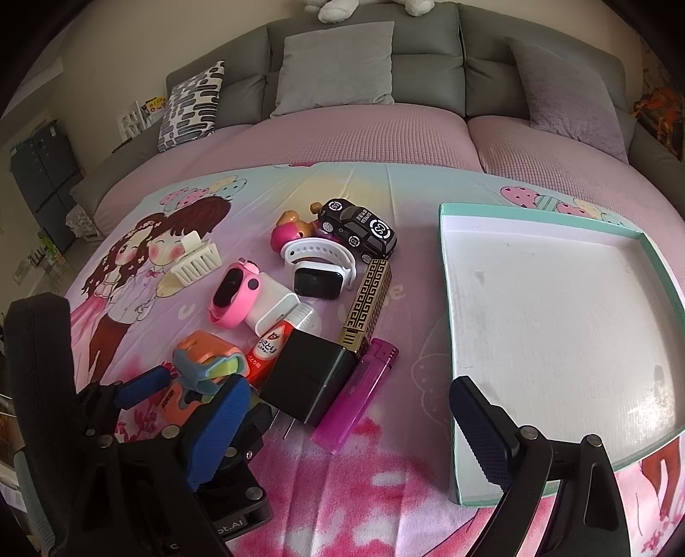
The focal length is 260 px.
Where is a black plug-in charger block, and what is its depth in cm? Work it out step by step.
Pixel: (312, 368)
Edges: (276, 360), (338, 393)
Size in pixels = √((338 - 276)² + (393 - 360)²) = 70 px
Real size ≈ 4.3 cm
Depth = focal length · real size / size in pixels = 260 · 4.3 / 70 = 16.0 cm
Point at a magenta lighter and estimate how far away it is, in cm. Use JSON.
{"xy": [348, 408], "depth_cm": 14.7}
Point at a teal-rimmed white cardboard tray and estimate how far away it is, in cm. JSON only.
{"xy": [567, 312], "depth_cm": 16.0}
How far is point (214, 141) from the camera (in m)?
0.74
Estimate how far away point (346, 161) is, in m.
0.39
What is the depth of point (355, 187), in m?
0.31
